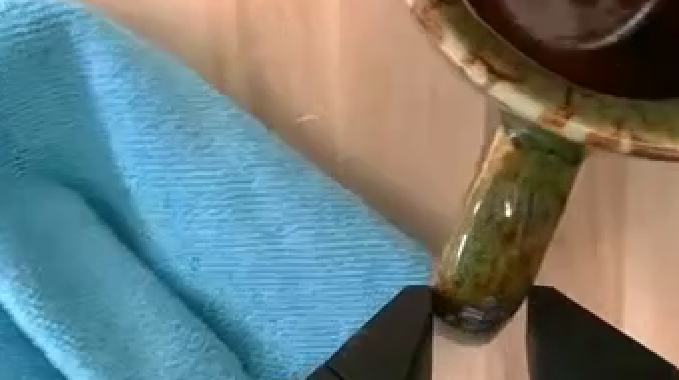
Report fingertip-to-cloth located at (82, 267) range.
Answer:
5.1 inches
